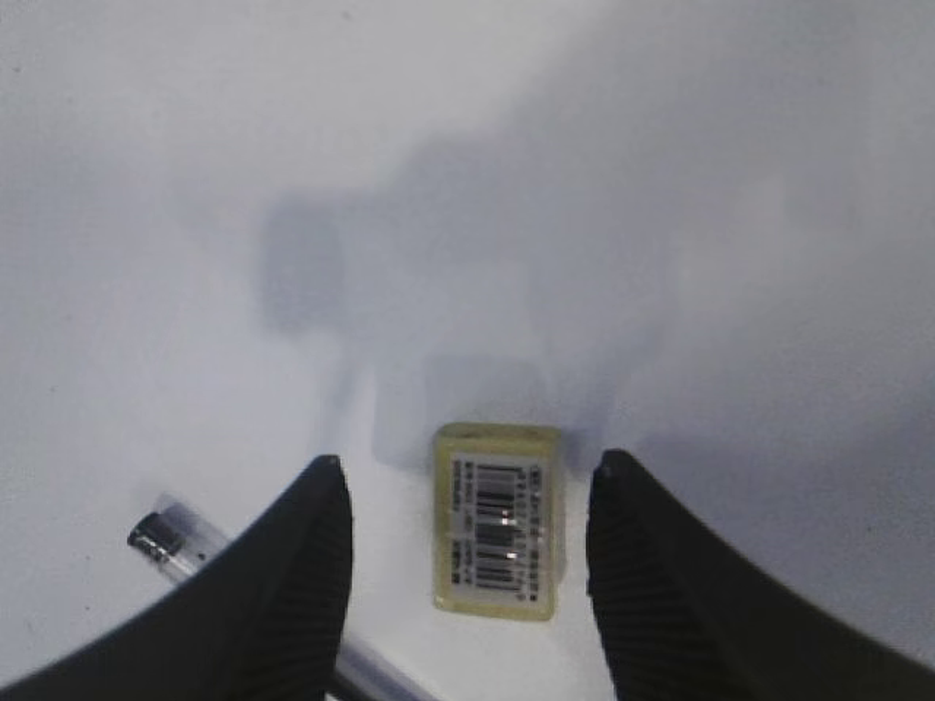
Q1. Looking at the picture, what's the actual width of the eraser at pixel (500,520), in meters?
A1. Best guess: 0.023m.

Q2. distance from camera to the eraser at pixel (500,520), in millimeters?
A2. Around 124mm.

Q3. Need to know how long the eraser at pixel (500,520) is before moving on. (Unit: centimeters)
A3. Around 3.3cm, longest side.

